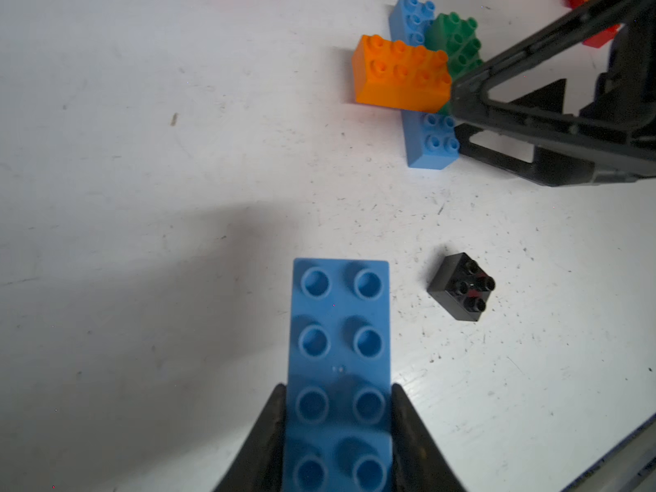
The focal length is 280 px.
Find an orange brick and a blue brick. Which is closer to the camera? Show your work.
Orange brick: at (402, 77), depth ~ 17.5 cm
Blue brick: at (336, 445), depth ~ 7.5 cm
Compare the depths: 7.5 < 17.5
Closer to the camera: blue brick
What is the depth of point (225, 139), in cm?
17.0
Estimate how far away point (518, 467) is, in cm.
19.2
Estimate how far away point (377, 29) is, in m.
0.227
